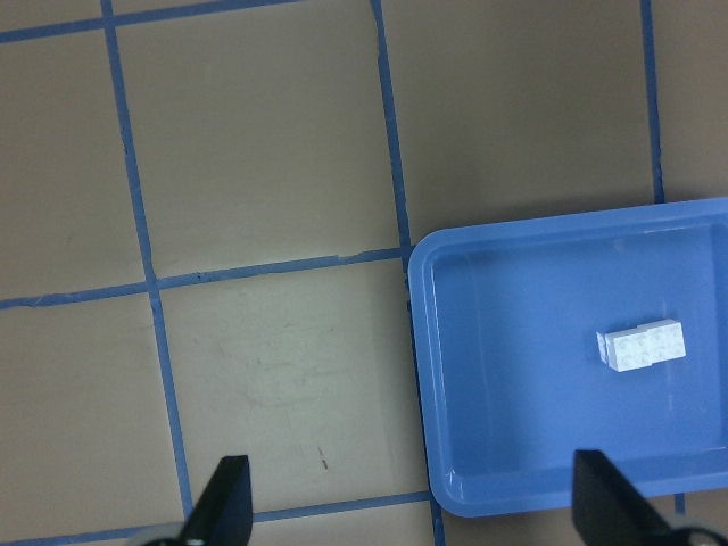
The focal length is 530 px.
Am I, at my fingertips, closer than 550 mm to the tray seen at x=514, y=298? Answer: Yes
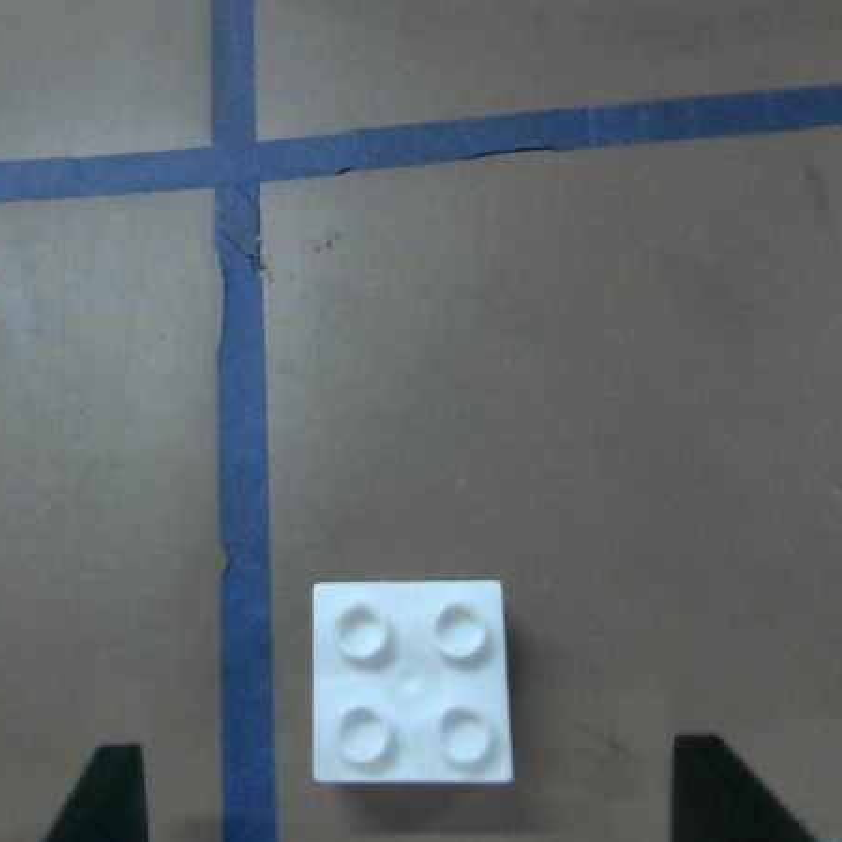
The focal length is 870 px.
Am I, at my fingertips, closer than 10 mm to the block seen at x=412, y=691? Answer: No
